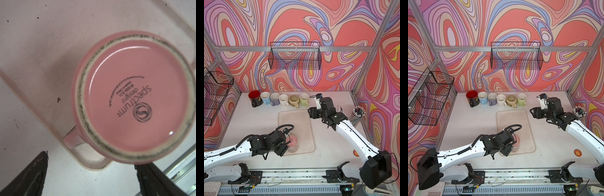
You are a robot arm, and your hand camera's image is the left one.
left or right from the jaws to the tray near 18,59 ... left
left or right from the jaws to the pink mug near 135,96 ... right
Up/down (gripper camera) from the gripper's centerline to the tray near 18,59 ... up
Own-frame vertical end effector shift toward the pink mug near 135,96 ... up
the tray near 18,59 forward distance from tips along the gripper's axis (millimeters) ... 142
